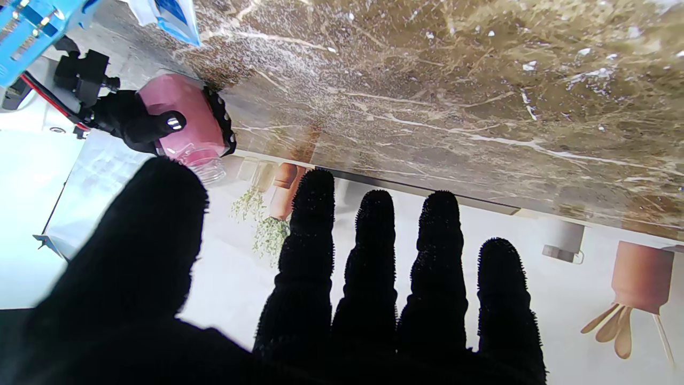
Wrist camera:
Of the two, the spot at pixel (345, 143) and the spot at pixel (207, 106), the one nearest the camera is the spot at pixel (207, 106).
Of the two, the spot at pixel (575, 40) and the spot at pixel (14, 268), the one nearest the camera is the spot at pixel (575, 40).
Of the two, the spot at pixel (288, 33) and the spot at pixel (575, 56), the one nearest the camera is the spot at pixel (575, 56).
